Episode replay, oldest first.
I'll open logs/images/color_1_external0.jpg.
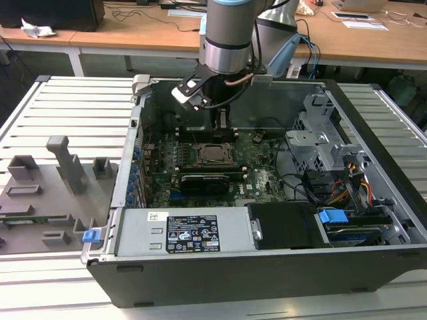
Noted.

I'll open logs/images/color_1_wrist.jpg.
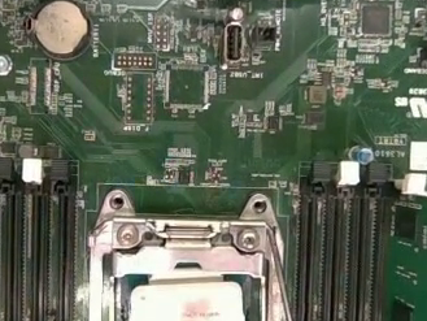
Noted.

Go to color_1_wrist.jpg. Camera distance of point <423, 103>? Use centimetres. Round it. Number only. 21
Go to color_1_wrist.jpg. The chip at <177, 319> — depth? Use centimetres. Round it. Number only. 19
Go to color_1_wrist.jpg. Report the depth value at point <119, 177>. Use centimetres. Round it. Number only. 20
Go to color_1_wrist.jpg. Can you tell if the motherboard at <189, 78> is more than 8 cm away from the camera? Yes
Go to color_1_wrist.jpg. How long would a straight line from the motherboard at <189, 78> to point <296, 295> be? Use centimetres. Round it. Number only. 9
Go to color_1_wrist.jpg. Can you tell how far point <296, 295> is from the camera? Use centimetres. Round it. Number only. 21
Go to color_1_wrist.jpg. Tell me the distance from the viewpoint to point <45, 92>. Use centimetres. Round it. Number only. 20
